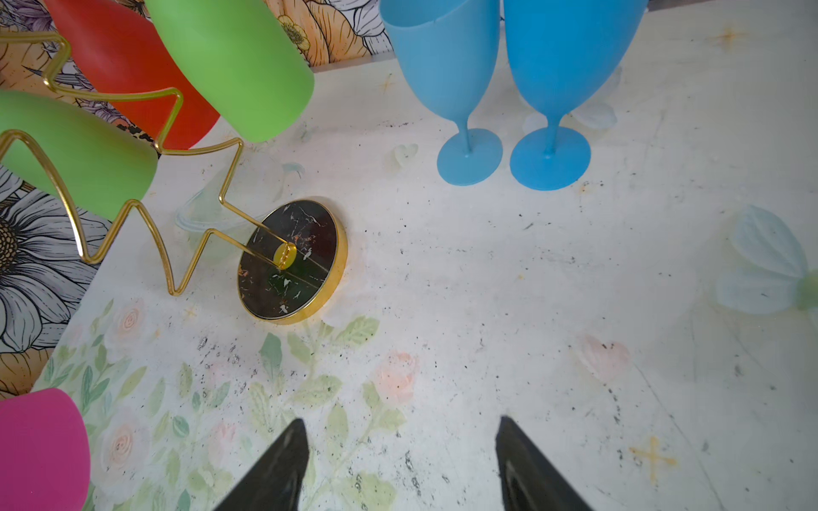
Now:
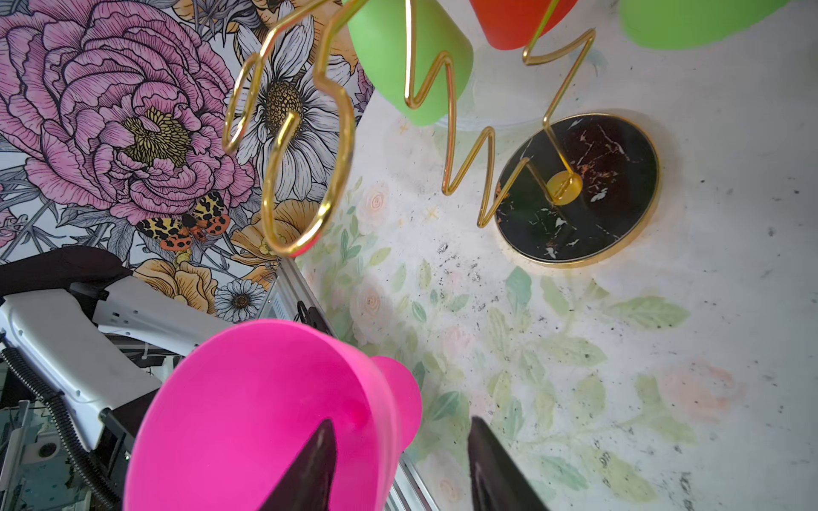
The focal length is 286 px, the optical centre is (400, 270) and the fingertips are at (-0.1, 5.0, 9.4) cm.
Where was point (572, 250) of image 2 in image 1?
[298, 301]
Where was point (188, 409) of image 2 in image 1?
out of view
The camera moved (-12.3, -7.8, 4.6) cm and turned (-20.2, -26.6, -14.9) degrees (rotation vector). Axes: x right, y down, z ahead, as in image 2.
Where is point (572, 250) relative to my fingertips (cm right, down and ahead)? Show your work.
In image 1: (298, 301)
Lens distortion: small
Corrected for the turn = (298, 301) rotated by (20.2, 26.6, 14.9) degrees = (443, 189)
Shift in x = 443 - 572 = -129 px
Pixels from centre = 443 - 400 = 43 px
Depth = (focal length * move right - pixels from centre * move ahead) / shift = (286 * (-12.3) - 43 * 4.6) / (-129) = (-3517.8 - 197.8) / (-129) = -3715.6 / (-129) = 28.8 cm
Right of the camera = (x - centre x) * depth / focal length = (572 - 400) * 28.8 / 286 = 17.3 cm
Down from the camera = (y - centre y) * depth / focal length = (250 - 270) * 28.8 / 286 = -2.0 cm
From the fingertips = (right, down, depth) - fingertips = (17.3, -2.0, 28.8) - (-0.1, 5.0, 9.4) = (17.4, -7.0, 19.4) cm
If I closed now, would that point be between the fingertips? no
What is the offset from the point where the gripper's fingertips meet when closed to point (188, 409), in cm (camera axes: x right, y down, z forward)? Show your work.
In image 1: out of view, so can't triangulate
Depth ≈ 10.7 cm
Right of the camera ≈ -7.9 cm
Down from the camera ≈ 4.8 cm
From the fingertips = (right, down, depth) - fingertips = (-7.9, 4.8, 10.7) - (-0.1, 5.0, 9.4) = (-7.8, -0.2, 1.3) cm
If I closed now, would that point be between the fingertips? no
